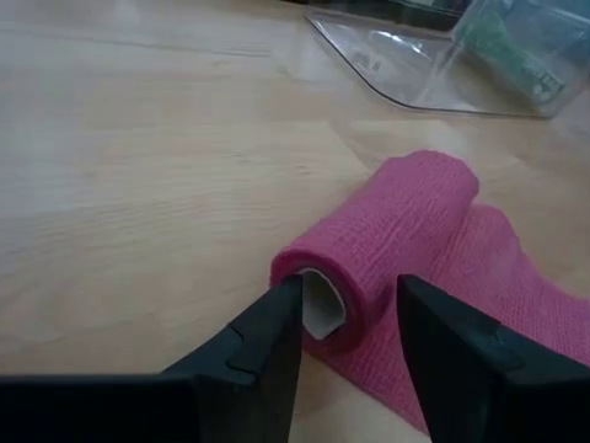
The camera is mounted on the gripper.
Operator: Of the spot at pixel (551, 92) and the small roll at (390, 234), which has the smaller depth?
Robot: The small roll at (390, 234).
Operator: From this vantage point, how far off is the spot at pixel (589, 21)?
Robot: 12.6 in.
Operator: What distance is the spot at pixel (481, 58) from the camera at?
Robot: 14.9 in.
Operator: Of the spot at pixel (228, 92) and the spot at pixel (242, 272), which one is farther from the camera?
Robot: The spot at pixel (228, 92).
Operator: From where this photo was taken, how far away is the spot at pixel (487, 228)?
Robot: 7.5 in.
